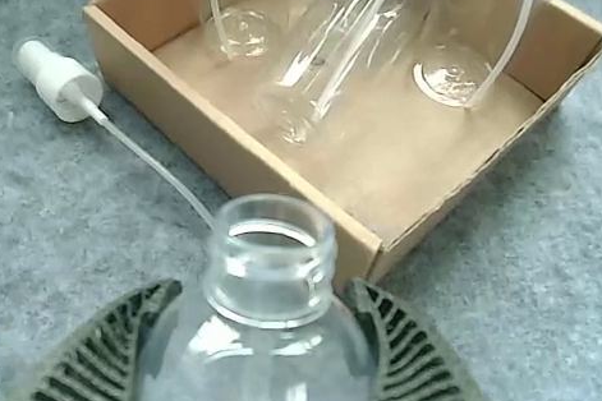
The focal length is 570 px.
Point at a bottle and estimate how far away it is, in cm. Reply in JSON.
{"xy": [256, 363], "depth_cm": 9.9}
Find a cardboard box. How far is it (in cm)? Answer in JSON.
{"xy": [412, 155], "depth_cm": 24.6}
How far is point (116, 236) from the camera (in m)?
0.220
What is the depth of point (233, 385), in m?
0.097
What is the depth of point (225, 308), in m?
0.104
